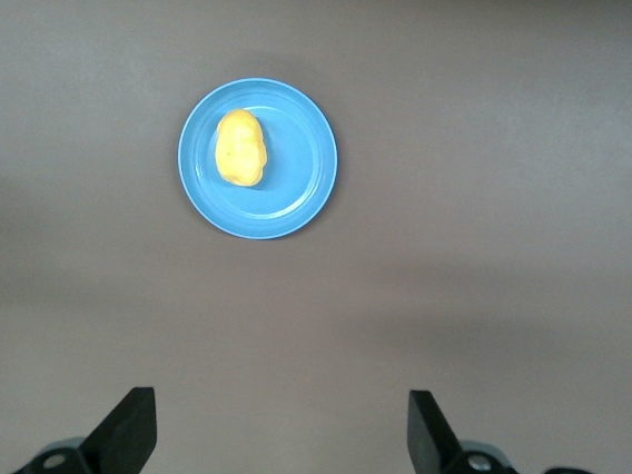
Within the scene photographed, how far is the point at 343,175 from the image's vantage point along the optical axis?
1.873ft

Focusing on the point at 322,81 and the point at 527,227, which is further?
the point at 527,227

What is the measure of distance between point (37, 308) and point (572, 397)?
30.97 inches

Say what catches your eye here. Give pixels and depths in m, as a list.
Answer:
- potato (239, 148): 0.511 m

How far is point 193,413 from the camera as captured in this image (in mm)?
627

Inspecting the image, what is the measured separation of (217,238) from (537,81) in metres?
0.467

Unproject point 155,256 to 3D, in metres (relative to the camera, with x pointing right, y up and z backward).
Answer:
(-0.219, -0.027, -0.585)

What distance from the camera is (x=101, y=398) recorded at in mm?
620

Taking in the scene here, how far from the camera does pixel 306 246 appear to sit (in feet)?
1.924

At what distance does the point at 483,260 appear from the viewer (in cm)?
59.6

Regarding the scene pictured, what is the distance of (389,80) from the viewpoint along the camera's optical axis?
1.808 ft

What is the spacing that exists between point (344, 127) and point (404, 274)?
0.215 metres

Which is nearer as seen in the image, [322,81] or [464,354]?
[322,81]

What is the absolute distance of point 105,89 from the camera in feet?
1.789

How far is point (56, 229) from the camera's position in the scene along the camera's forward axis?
575mm

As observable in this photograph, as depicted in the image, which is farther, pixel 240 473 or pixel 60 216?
pixel 240 473

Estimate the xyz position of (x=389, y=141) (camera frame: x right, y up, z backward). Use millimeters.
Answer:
(97, 124, -565)

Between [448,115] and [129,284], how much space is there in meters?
0.485
